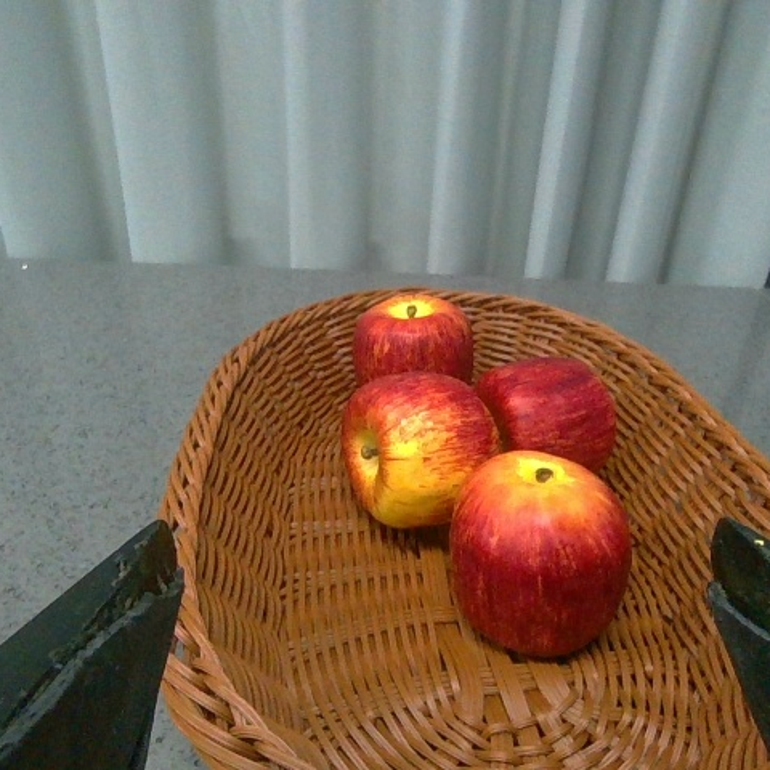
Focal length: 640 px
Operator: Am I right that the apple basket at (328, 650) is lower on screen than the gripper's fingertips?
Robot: yes
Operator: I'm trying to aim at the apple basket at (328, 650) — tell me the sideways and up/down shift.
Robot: left by 27 mm; down by 136 mm
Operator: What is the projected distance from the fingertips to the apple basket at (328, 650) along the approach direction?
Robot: 84 mm
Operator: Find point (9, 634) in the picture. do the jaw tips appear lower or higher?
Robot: higher
